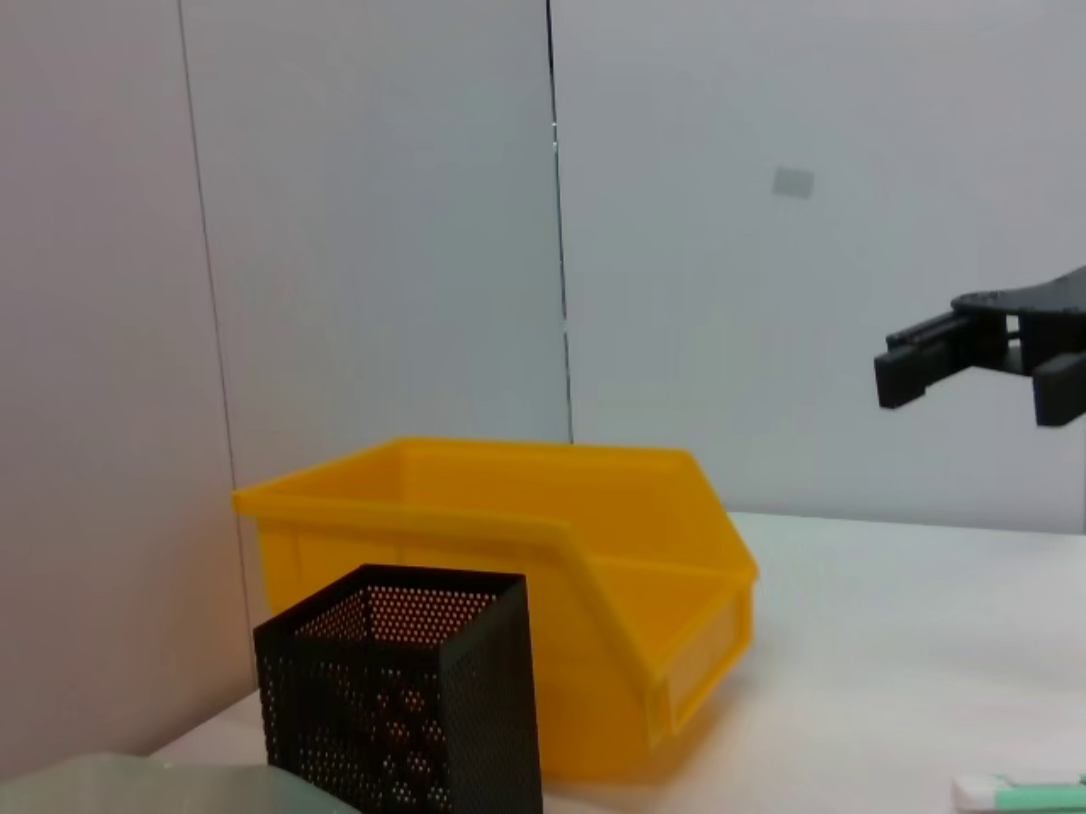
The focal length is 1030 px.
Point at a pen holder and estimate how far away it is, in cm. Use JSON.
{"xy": [397, 694], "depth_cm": 32.7}
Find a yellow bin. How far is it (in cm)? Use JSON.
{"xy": [623, 541], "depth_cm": 54.5}
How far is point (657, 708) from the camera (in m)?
0.417
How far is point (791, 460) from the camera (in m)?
0.840
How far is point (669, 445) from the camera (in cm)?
88.2
